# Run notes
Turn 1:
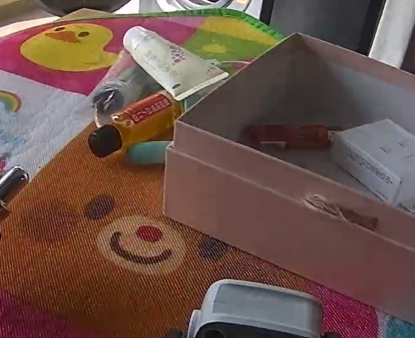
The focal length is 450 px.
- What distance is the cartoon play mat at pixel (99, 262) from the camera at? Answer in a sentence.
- In this image, the depth of the cartoon play mat at pixel (99, 262) is roughly 25.0 cm.
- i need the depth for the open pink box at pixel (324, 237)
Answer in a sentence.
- The distance from the camera to the open pink box at pixel (324, 237) is 23.0 cm.
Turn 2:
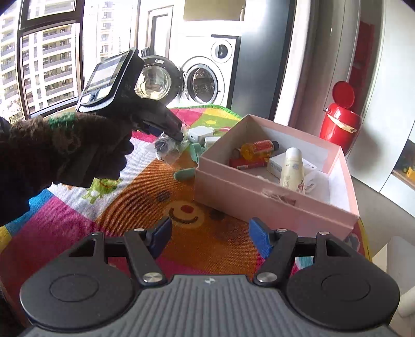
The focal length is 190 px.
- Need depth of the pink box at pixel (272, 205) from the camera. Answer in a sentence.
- The pink box at pixel (272, 205) has a depth from the camera of 20.2 cm.
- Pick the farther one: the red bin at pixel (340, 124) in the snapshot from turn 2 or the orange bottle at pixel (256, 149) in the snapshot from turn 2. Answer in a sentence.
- Depth comparison of the red bin at pixel (340, 124) in the snapshot from turn 2 and the orange bottle at pixel (256, 149) in the snapshot from turn 2: the farther is the red bin.
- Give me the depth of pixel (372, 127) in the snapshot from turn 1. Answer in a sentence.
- The range from the camera to pixel (372, 127) in the snapshot from turn 1 is 35.2 cm.
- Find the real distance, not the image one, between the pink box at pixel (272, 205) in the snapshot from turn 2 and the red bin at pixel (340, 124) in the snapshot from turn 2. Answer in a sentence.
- The real-world distance between the pink box at pixel (272, 205) in the snapshot from turn 2 and the red bin at pixel (340, 124) in the snapshot from turn 2 is approximately 106.3 cm.
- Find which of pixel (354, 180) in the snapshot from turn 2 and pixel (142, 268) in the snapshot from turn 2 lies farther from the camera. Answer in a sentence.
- Of pixel (354, 180) in the snapshot from turn 2 and pixel (142, 268) in the snapshot from turn 2, the one farther from the camera is pixel (354, 180) in the snapshot from turn 2.
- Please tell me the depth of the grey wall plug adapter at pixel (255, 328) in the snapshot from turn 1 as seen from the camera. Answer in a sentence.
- The grey wall plug adapter at pixel (255, 328) in the snapshot from turn 1 is at a depth of 11.3 cm.
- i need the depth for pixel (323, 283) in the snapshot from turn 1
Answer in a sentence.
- The distance from the camera to pixel (323, 283) in the snapshot from turn 1 is 24.6 cm.
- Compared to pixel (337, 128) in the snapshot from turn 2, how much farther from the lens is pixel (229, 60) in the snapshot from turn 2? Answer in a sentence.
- The distance from the camera to pixel (229, 60) in the snapshot from turn 2 minus the distance to pixel (337, 128) in the snapshot from turn 2 comes out to 23.7 cm.
